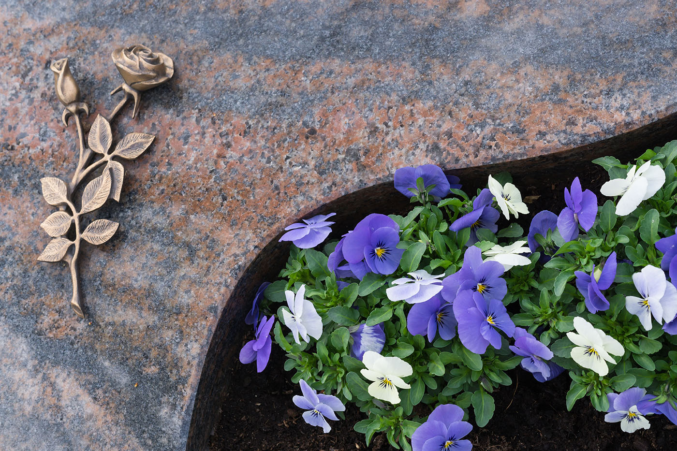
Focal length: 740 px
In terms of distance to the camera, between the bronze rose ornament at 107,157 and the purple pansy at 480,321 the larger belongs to the bronze rose ornament.
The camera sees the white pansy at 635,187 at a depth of 578 mm.
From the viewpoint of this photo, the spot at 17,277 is 753 mm away.
